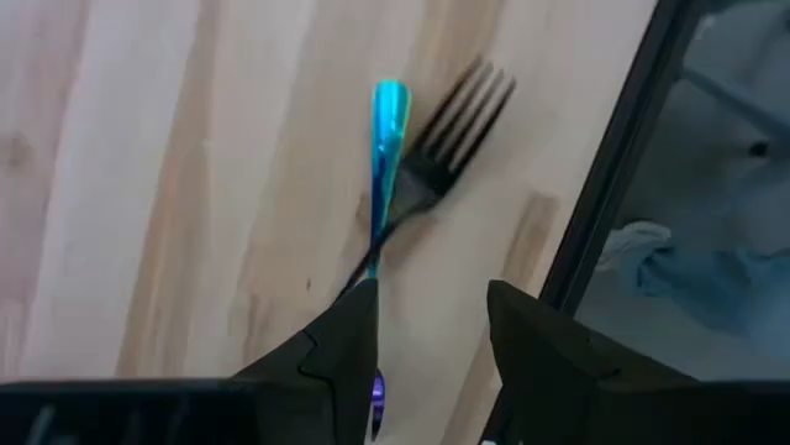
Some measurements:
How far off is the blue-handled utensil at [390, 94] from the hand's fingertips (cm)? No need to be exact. 10 centimeters
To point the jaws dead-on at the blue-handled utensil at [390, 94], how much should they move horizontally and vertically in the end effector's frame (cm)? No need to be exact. 1 centimeter to the left and 5 centimeters up
